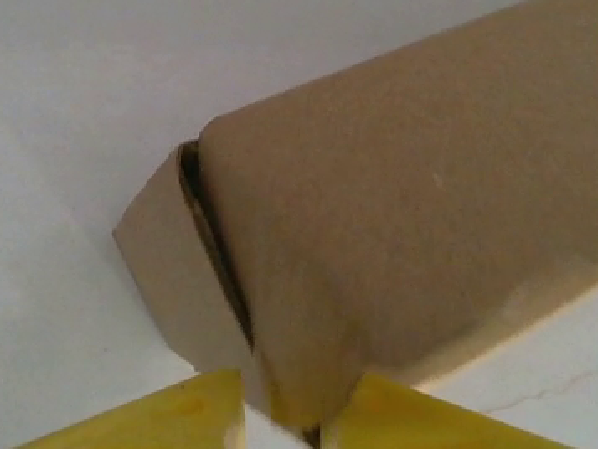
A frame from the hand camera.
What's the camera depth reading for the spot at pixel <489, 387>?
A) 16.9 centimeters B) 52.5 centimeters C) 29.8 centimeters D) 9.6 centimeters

C

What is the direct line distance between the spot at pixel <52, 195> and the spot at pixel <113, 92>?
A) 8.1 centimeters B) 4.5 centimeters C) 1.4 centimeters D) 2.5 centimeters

B

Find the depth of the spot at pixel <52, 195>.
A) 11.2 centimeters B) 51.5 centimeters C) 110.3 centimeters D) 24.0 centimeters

D

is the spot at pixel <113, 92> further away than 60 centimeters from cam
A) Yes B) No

B

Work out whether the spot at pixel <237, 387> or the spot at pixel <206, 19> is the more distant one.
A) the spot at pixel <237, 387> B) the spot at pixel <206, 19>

B

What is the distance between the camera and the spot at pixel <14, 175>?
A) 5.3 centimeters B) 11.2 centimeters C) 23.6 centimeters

C

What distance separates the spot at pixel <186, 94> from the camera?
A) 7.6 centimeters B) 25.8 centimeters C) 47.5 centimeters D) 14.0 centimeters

B

